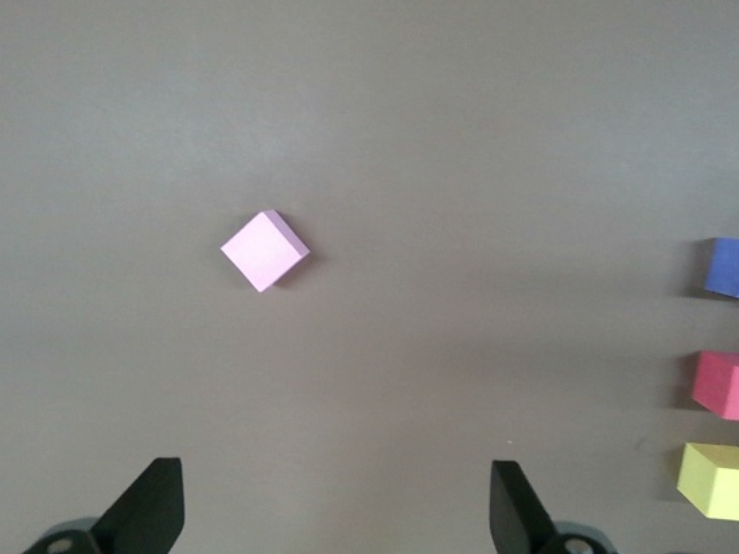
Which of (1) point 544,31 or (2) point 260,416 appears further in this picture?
(2) point 260,416

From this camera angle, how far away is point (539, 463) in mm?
629

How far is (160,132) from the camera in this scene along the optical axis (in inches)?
23.14

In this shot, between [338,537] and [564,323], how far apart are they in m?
0.390

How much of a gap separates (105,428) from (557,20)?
2.322 feet

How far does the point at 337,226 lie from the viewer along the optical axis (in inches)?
23.44

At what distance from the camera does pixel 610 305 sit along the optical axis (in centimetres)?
59.7

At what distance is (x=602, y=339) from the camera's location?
0.603 meters

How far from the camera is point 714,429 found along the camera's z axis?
615 millimetres

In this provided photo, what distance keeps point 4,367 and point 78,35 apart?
15.98 inches

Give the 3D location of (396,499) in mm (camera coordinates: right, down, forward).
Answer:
(34, 280, 644)

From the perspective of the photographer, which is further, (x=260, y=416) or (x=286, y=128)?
(x=260, y=416)

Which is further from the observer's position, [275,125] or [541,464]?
[541,464]

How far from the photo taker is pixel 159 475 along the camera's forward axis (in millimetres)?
134

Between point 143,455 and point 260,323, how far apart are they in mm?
234

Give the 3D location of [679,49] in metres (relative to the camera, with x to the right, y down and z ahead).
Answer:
(0.326, -0.240, 0.553)

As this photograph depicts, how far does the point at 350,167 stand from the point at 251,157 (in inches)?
4.42

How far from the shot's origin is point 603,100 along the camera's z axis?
0.563 meters

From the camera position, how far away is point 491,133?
22.55 inches

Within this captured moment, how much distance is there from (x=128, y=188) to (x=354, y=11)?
12.59 inches

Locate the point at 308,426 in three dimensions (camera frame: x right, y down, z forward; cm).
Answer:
(-7.4, 18.4, 63.4)
